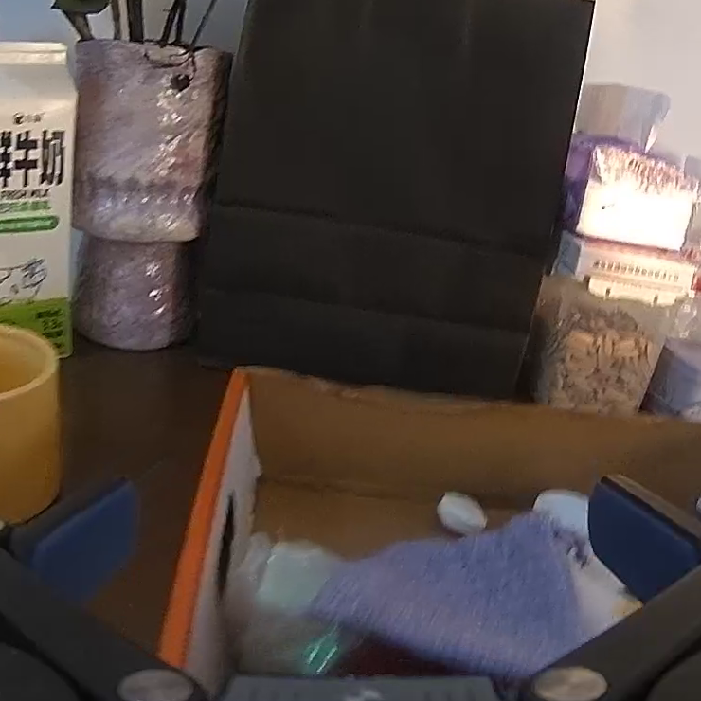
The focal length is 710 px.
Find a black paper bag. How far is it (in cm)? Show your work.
Position in the image: (387, 169)
Endpoints: (228, 95), (566, 151)
Apparent size = √((566 − 228)² + (151 − 95)²) = 343 px
True size ≈ 25.2 cm
Distance = focal length × true size ÷ apparent size = 710 × 25.2 ÷ 343 = 52.2 cm
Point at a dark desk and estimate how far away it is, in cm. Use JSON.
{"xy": [143, 424], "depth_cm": 44.9}
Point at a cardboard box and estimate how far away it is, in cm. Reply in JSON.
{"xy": [463, 434], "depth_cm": 40.3}
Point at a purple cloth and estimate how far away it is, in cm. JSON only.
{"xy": [454, 590], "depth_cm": 26.6}
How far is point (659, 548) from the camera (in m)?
0.107
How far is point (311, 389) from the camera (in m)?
0.390
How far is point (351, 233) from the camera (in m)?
0.527
